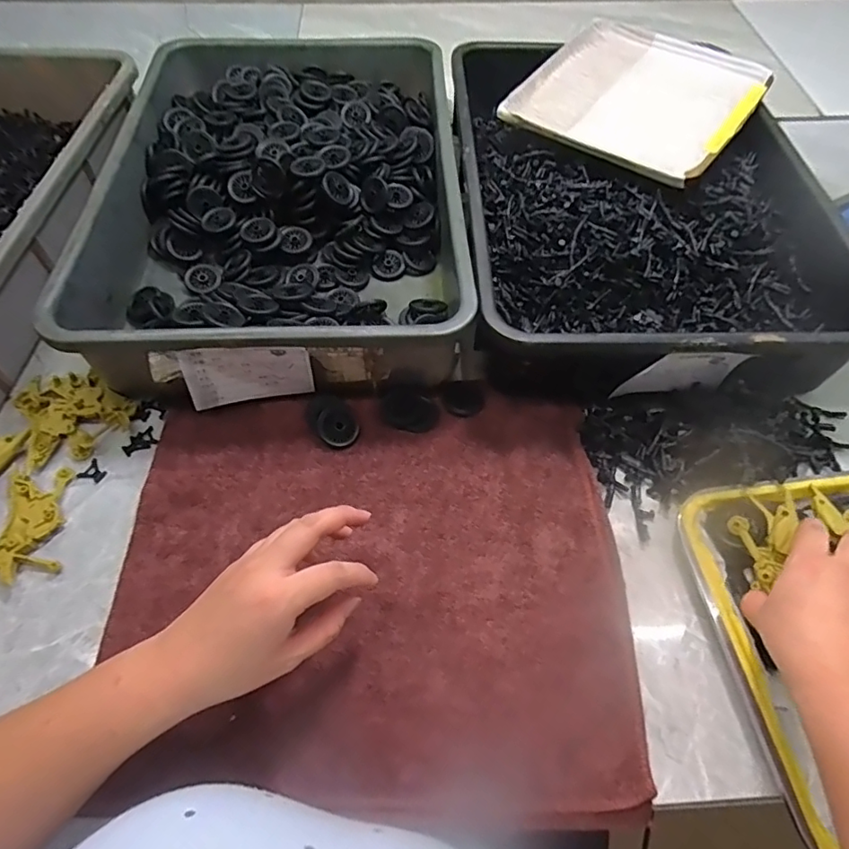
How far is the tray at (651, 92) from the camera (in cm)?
64.1
